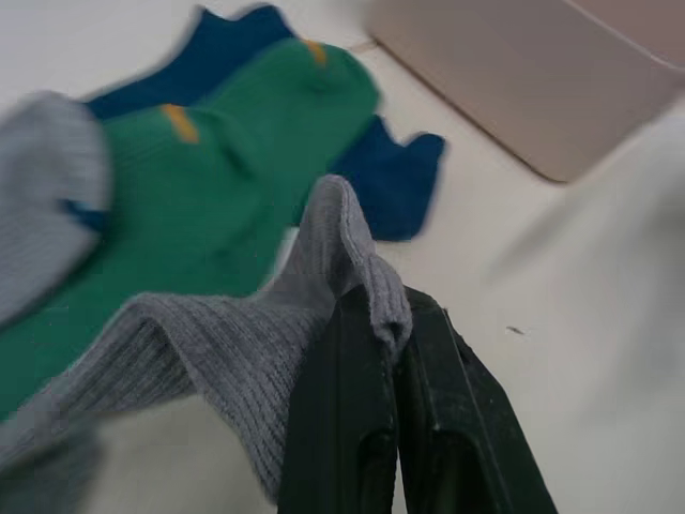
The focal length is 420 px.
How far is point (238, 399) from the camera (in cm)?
6.8
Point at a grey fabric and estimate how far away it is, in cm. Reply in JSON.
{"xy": [54, 154], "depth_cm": 17.4}
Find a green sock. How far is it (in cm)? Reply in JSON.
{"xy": [215, 176], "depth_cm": 22.2}
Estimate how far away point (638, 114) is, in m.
0.235
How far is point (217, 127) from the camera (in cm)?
23.9
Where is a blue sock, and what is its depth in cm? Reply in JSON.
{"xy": [391, 176], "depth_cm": 25.8}
